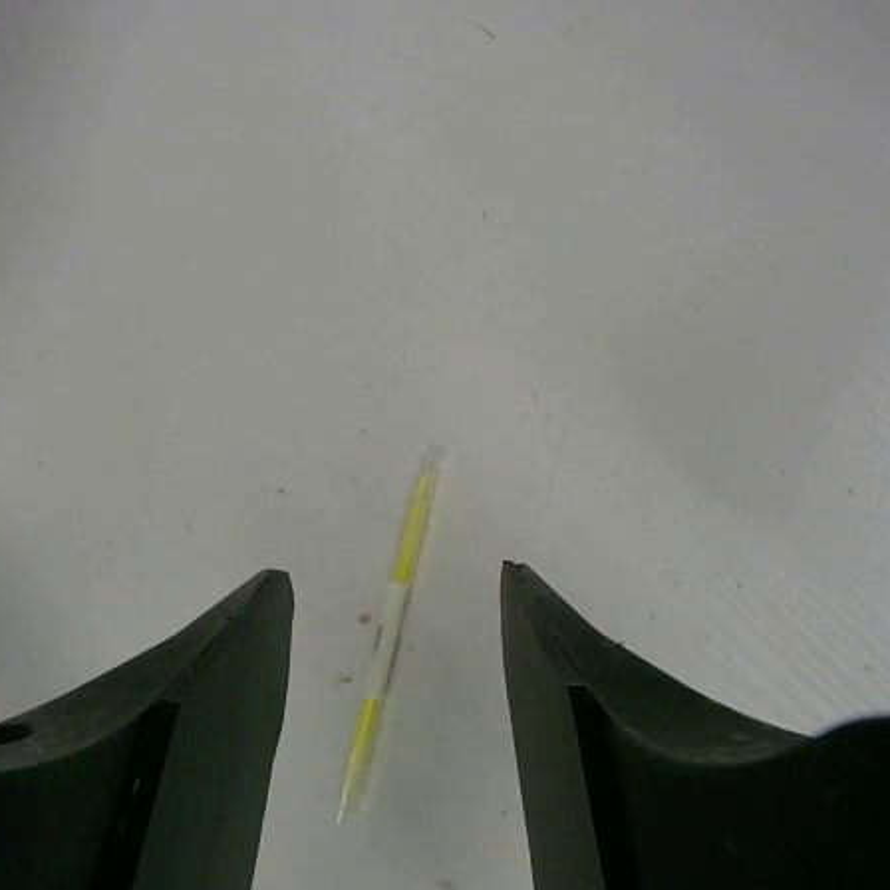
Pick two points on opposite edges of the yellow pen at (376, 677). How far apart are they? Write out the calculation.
Real size: about 15.8 cm
Endpoints: (343, 818), (431, 447)
Apparent size = sqrt((431 - 343)^2 + (818 - 447)^2) = 381 px
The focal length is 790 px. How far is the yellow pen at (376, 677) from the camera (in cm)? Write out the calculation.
Distance from the camera = focal length * real size / apparent size = 790 * 15.8 / 381 = 32.8 cm
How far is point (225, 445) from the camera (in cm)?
37.0
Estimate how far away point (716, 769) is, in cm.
4.2
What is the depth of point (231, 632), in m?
0.107
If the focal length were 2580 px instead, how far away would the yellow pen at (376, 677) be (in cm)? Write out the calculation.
Distance from the camera = focal length * real size / apparent size = 2580 * 15.8 / 381 = 107.0 cm
